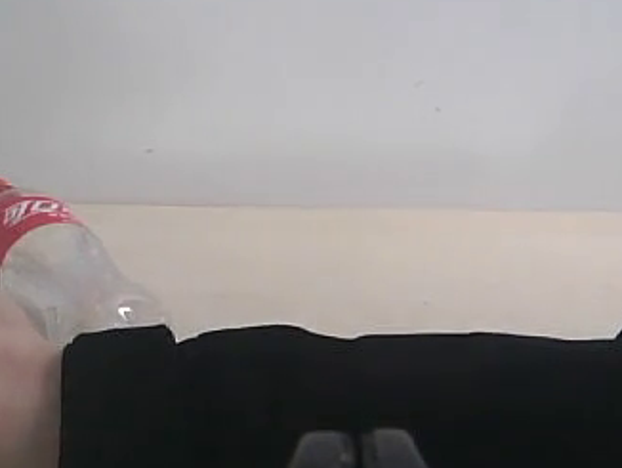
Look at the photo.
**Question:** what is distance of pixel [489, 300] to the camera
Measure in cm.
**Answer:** about 59.0 centimeters

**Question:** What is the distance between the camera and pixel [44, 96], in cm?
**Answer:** about 67.7 centimeters

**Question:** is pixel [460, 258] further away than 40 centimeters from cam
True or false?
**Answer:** true

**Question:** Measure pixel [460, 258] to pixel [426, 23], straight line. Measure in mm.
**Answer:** about 162 millimeters

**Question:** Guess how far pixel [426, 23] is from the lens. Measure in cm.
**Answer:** about 64.2 centimeters

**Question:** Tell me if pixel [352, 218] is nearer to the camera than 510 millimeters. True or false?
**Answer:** false

